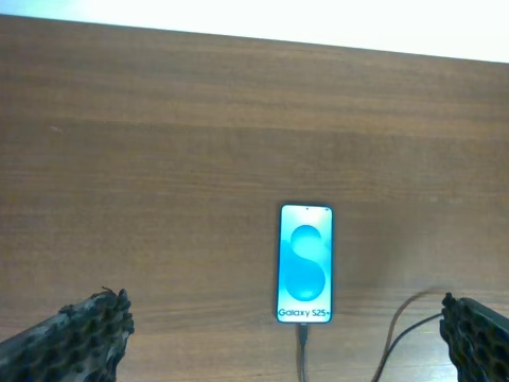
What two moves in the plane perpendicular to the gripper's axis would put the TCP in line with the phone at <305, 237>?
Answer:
right by 1.7 centimeters, down by 19.7 centimeters
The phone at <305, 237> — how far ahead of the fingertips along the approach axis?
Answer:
33.4 centimeters
